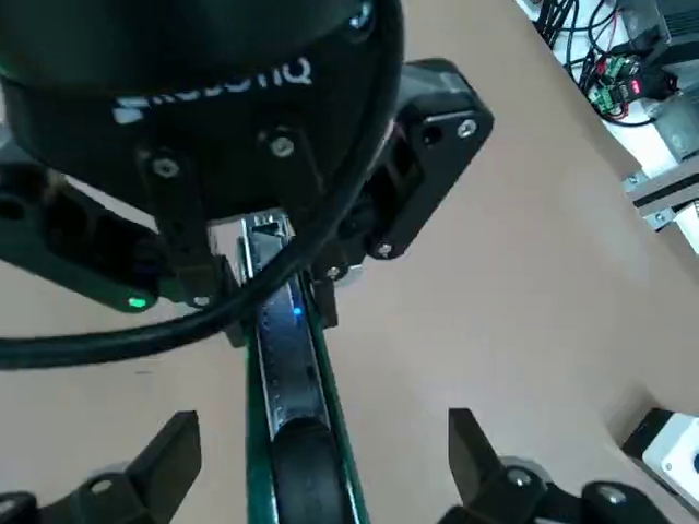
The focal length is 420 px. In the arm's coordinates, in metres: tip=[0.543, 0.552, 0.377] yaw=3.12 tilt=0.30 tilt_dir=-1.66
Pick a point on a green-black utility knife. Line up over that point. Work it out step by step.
Green-black utility knife: at (289, 366)
Going straight down, the gripper lands at: (327, 411)
Offset right in the image ≈ -0.011 m
Offset up in the image ≈ 0.018 m
Image right, in the arm's axes = (cos(yaw), sin(yaw)) = (cos(3.12), sin(3.12)) = (-1.000, 0.022)
Image up, in the arm's axes = (-sin(yaw), cos(yaw)) = (-0.022, -1.000)
Move = offset right · image right + offset up · image up = -0.011 · (-1.000, 0.022) + 0.018 · (-0.022, -1.000) = (0.011, -0.018) m
Goal = tip + move = (0.543, 0.552) + (0.011, -0.018) = (0.554, 0.534) m
Length of the move = √(0.011² + (-0.018)²) = 0.021 m
Lined up to begin with (within 0.02 m)? 0.021 ≥ 0.02, so no
